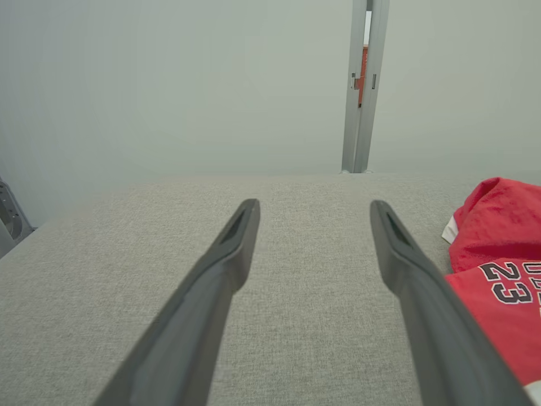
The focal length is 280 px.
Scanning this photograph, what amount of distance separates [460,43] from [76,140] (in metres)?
1.012

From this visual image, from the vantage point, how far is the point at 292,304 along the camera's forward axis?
241 mm

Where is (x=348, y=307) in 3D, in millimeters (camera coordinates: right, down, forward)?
(68, 90, 233)

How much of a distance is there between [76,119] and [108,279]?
63.5 centimetres

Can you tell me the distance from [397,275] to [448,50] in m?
0.761

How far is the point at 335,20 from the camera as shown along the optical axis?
589 millimetres

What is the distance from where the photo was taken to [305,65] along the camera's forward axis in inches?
25.29

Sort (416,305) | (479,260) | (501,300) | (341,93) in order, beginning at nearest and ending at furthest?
1. (416,305)
2. (501,300)
3. (479,260)
4. (341,93)

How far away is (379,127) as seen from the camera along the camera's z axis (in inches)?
27.93

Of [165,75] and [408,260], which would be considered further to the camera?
[165,75]

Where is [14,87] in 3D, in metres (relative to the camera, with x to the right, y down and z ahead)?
(-0.626, -0.284, 0.704)

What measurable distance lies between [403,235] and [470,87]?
2.600 ft

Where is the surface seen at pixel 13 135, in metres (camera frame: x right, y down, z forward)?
(-0.681, -0.179, 0.773)

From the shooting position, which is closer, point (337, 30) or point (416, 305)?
point (416, 305)

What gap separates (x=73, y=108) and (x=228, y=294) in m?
0.851

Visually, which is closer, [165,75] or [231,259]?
[231,259]

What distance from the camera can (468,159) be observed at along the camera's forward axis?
2.430 feet

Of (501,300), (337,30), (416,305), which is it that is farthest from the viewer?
(337,30)

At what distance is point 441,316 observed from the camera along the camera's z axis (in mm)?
60

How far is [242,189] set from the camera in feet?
1.425

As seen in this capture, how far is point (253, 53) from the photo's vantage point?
0.636 metres

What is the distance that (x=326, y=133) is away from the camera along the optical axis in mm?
727

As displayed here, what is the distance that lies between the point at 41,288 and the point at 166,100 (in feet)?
1.764
